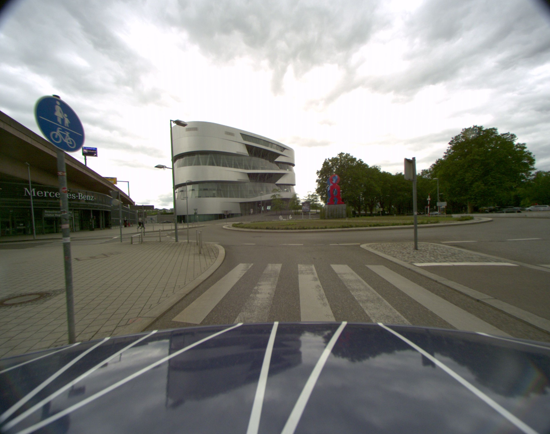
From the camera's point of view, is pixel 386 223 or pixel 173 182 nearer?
pixel 173 182

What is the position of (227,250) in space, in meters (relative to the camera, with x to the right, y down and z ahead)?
(-2.60, 1.85, 11.03)

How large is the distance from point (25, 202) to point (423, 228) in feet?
157

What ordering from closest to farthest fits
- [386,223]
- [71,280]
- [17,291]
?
[17,291] < [71,280] < [386,223]

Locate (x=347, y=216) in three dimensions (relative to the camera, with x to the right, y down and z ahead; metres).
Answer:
(12.27, -0.05, 33.93)

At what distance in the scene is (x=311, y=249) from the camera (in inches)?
381

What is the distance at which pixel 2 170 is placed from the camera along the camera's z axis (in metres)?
23.8

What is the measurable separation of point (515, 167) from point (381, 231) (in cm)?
5449

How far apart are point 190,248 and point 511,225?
23356 mm

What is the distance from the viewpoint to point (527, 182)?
44.6 meters

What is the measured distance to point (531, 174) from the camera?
45.9 metres

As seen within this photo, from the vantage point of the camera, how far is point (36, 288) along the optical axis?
16.9 ft

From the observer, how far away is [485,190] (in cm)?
5307

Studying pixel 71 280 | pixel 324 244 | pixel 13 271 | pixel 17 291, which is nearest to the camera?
pixel 17 291

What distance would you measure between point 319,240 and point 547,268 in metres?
8.72

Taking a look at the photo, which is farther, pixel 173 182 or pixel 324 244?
pixel 173 182

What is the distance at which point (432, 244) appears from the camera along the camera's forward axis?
9.63 m

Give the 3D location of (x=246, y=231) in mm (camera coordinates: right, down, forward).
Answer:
(-3014, 1633, 21684)

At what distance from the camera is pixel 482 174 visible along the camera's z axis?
1843 inches

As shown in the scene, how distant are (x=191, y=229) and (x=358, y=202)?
63.4 meters

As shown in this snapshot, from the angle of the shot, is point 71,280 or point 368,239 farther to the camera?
point 368,239

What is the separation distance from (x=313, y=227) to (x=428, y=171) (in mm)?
83709

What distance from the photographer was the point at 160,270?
6.76 m
